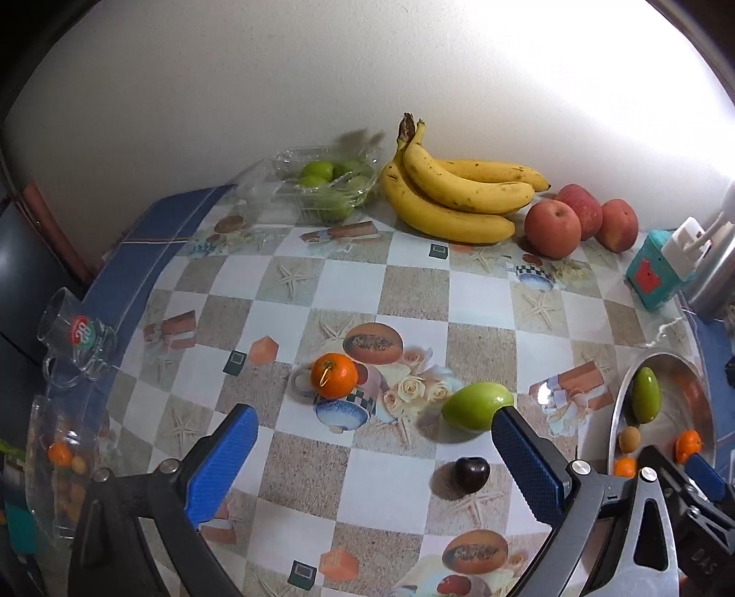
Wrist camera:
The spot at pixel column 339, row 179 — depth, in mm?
324 mm from the camera.
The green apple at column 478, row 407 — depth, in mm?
184 mm from the camera.
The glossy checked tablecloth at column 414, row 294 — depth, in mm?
275 mm from the camera.
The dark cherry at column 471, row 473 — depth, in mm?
171 mm from the camera.
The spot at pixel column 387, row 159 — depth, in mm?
356 mm from the camera.
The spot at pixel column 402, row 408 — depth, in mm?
222 mm from the camera.
